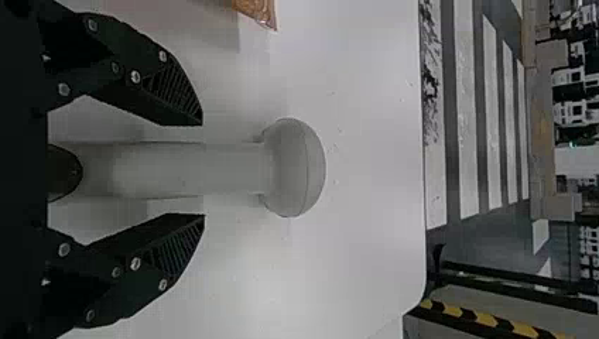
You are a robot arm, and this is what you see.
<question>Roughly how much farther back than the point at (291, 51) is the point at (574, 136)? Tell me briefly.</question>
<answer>Something like 7.24 metres.</answer>
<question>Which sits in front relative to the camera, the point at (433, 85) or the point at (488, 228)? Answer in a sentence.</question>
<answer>The point at (433, 85) is closer to the camera.</answer>
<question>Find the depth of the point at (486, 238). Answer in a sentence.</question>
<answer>It's 3.31 metres away.</answer>
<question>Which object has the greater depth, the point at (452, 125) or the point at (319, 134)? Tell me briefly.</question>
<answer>The point at (452, 125), I'd say.</answer>
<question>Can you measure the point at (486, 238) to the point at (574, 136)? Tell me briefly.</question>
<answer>Roughly 6.50 metres in a straight line.</answer>
